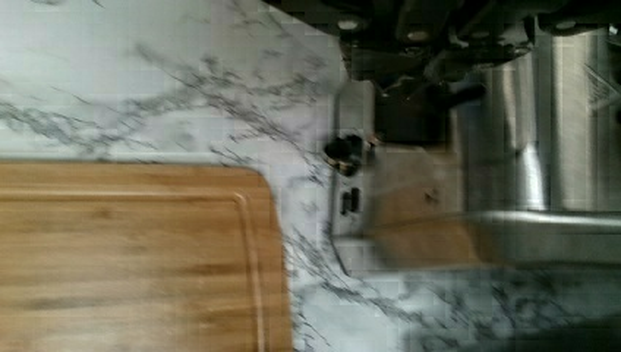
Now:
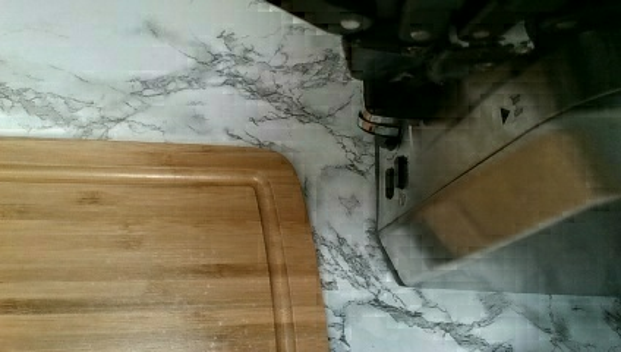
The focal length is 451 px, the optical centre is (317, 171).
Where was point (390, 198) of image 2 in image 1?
[344, 215]
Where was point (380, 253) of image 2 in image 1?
[331, 248]
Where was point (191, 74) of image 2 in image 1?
[179, 95]
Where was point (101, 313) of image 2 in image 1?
[119, 304]
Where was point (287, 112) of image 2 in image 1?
[261, 130]
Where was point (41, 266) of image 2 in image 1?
[68, 269]
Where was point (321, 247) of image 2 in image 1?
[286, 244]
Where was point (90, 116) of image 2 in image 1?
[91, 135]
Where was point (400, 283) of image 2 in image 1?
[346, 274]
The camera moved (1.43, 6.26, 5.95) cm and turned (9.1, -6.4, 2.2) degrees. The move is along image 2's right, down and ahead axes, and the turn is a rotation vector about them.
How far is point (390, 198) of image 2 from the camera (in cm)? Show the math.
In image 1: (344, 215)
Lens distortion: small
Without the rotation = (344, 215) rotated by (-9.1, 6.4, -2.2) degrees = (400, 288)
Disparity in y = 288 - 198 = 90 px
Pixels from centre = 288 - 171 = 117 px
Depth = (focal length · move down - pixels from centre · move ahead) / disparity = (451 · 6.26 - 117 · 5.95) / 90 = (2823.26 - 696.15) / 90 = 2127.11 / 90 = 23.6 cm
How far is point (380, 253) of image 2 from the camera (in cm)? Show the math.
In image 1: (331, 248)
Lens distortion: small
Without the rotation = (331, 248) rotated by (-9.1, 6.4, -2.2) degrees = (388, 324)
Disparity in y = 324 - 253 = 71 px
Pixels from centre = 324 - 171 = 153 px
Depth = (focal length · move down - pixels from centre · move ahead) / disparity = (451 · 6.26 - 153 · 5.95) / 71 = (2823.26 - 910.35) / 71 = 1912.91 / 71 = 26.9 cm
